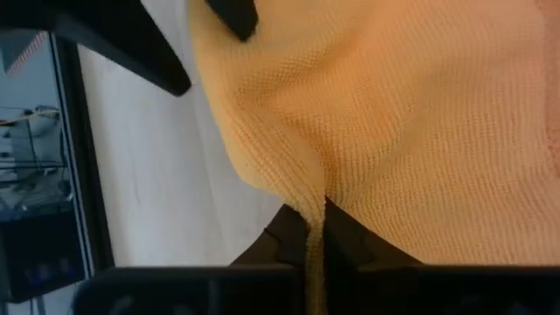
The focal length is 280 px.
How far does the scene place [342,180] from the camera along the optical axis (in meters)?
0.12

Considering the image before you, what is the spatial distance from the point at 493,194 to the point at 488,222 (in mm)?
12

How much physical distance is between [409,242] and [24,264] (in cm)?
230.5

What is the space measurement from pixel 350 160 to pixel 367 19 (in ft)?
0.22

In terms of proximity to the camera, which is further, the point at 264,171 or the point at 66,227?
the point at 66,227

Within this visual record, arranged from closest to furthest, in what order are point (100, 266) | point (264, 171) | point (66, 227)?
point (264, 171) → point (100, 266) → point (66, 227)

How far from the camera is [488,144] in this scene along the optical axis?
0.12 m

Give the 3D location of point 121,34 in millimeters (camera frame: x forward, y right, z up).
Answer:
(118, -68, 53)

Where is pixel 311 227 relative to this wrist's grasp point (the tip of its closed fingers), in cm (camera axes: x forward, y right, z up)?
(-2.1, -0.1, -0.2)

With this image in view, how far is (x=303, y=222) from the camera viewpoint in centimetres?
8.2

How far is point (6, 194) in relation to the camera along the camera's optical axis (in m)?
2.17

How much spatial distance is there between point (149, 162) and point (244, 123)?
0.567 ft

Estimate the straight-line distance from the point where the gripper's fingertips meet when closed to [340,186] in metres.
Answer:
0.02

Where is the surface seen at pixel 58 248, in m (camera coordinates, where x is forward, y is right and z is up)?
(1.822, -1.459, -0.575)

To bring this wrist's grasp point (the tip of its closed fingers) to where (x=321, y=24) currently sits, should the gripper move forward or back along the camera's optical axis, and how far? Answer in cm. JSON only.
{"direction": "forward", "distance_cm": 2.3}

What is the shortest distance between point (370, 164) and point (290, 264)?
0.260ft

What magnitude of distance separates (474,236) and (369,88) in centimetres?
7.8

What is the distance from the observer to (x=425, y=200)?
0.406 feet

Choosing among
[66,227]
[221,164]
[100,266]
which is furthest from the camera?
[66,227]

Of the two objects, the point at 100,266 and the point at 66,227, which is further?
the point at 66,227

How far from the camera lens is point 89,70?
29.2 centimetres

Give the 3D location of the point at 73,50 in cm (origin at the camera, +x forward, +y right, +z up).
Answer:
(30.2, -22.4, 11.8)

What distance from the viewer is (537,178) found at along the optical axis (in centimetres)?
10.9

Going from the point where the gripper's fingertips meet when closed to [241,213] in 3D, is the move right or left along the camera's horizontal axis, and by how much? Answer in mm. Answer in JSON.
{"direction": "left", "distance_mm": 38}

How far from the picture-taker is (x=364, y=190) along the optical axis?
127 millimetres

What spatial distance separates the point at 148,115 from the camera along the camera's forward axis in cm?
24.3
